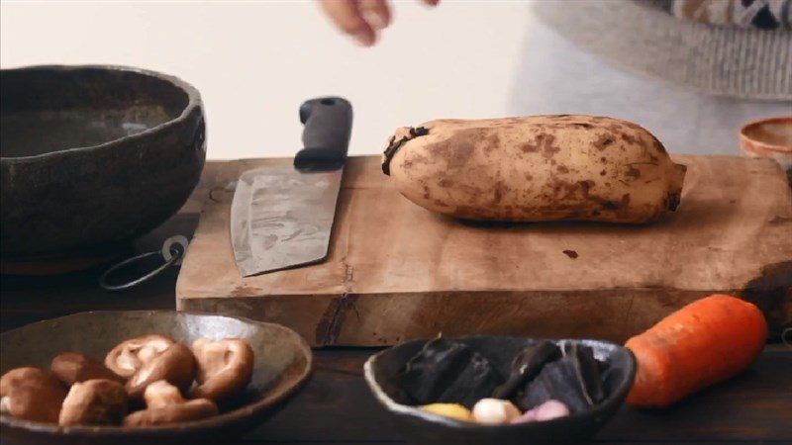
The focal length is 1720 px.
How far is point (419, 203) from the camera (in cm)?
168.9
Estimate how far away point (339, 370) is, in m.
1.486
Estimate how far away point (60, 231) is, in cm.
158.5
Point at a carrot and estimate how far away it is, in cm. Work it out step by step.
Position in the image: (695, 349)
Endpoints: (627, 397), (760, 311)
Size in pixels = √((760 − 627)² + (397 − 311)²) = 158 px
Real size ≈ 13.1 cm
Depth = focal length × real size / size in pixels = 1720 × 13.1 / 158 = 142.6 cm
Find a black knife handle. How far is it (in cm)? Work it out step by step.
Position in the image: (325, 133)
Endpoints: (315, 170), (334, 97)
Size in pixels = √((334 − 315)² + (170 − 97)²) = 75 px
Real size ≈ 8.2 cm
Depth = focal length × real size / size in pixels = 1720 × 8.2 / 75 = 188.1 cm
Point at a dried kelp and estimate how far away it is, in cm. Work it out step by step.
Position in the image: (448, 375)
Endpoints: (400, 373), (501, 378)
Size in pixels = √((501 − 400)² + (378 − 373)²) = 101 px
Real size ≈ 7.8 cm
Depth = focal length × real size / size in pixels = 1720 × 7.8 / 101 = 132.8 cm
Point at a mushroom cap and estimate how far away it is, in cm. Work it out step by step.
Position in the image: (169, 406)
Endpoints: (124, 418), (216, 404)
Size in pixels = √((216 − 124)² + (418 − 404)²) = 93 px
Real size ≈ 6.8 cm
Depth = focal length × real size / size in pixels = 1720 × 6.8 / 93 = 125.8 cm
